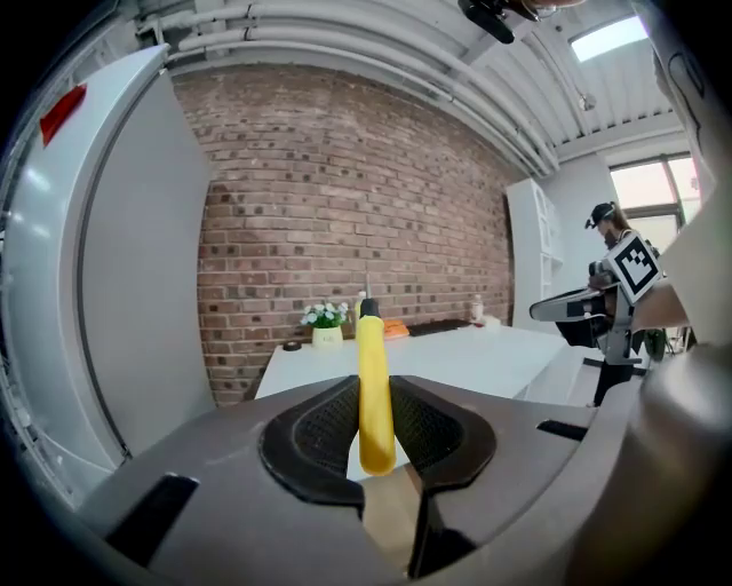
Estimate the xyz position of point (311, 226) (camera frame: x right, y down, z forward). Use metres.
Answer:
(-0.266, -0.294, 0.717)

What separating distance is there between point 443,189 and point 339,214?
0.741m

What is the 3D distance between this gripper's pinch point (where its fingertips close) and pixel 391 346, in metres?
0.613

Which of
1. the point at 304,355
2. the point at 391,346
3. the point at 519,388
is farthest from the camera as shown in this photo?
the point at 391,346

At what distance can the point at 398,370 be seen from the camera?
1.626ft

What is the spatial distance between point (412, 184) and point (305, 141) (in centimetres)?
62.6

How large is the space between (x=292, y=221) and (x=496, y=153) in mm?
2191

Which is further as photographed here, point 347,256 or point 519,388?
point 347,256

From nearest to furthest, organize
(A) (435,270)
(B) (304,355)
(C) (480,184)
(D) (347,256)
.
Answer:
1. (B) (304,355)
2. (D) (347,256)
3. (A) (435,270)
4. (C) (480,184)

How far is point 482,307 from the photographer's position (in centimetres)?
101.7

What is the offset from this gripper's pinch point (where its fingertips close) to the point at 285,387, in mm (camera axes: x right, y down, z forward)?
(-224, 185, 267)

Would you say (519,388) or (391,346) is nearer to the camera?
(519,388)

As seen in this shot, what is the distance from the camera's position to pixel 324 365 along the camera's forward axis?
51.3cm

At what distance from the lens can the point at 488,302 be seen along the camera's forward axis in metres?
1.225

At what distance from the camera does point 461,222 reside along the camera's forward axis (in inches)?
42.19

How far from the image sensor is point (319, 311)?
2.113ft

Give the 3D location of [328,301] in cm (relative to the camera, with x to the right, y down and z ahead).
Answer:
(-19.2, 4.1, 76.1)

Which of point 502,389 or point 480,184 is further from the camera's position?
point 480,184

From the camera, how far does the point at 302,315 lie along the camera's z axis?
719 millimetres

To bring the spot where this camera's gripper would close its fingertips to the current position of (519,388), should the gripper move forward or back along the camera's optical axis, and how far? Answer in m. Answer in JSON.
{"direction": "forward", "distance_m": 0.218}

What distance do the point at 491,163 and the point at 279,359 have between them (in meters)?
2.241

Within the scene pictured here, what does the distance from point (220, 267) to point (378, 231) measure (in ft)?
2.405

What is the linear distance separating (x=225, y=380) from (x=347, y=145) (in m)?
1.286

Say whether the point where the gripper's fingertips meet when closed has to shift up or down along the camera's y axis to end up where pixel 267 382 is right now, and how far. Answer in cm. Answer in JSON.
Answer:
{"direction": "down", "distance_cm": 18.4}

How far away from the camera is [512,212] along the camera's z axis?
4.143 ft

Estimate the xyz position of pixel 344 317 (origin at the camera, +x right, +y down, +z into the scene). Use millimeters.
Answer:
(-115, 108, 733)

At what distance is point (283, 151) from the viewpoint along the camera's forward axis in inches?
25.08
